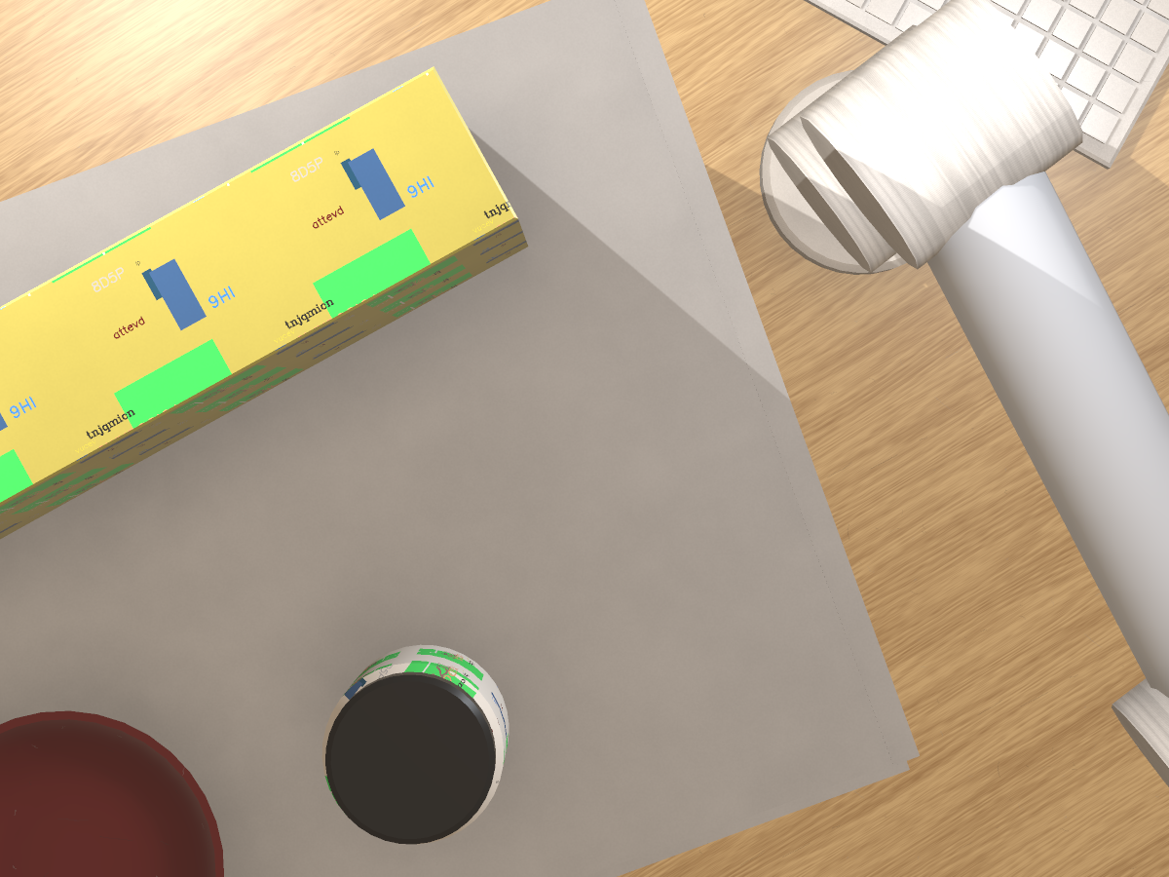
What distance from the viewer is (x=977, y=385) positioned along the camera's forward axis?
6.013 feet

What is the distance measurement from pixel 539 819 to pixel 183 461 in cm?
18.2

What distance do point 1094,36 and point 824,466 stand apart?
27.6 centimetres

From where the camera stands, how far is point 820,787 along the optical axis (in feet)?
3.955

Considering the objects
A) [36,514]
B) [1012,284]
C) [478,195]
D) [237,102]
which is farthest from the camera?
[237,102]

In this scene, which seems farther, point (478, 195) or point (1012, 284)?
point (1012, 284)

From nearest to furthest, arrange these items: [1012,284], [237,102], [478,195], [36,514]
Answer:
1. [478,195]
2. [36,514]
3. [1012,284]
4. [237,102]

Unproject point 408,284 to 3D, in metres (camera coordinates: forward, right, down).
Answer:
(1.033, -0.054, -0.048)

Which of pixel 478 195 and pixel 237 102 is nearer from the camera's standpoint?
pixel 478 195

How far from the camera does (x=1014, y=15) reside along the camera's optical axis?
71.50 inches

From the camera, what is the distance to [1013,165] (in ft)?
4.665

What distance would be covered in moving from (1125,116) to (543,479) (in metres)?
0.712

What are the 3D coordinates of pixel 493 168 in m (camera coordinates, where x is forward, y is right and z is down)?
(1.202, -0.033, -0.097)

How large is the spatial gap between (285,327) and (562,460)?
0.707 feet

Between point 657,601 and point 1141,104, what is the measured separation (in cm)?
71.4

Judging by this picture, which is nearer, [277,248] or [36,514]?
[277,248]

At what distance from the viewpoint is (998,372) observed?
146.9 cm

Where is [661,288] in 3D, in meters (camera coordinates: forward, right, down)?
(1.203, 0.028, -0.054)

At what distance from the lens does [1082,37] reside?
1813mm

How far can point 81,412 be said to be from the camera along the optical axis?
1.009m

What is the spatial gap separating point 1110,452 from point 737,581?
32.1cm

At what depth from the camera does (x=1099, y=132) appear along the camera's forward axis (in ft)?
5.951

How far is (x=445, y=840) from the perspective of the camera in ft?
3.956
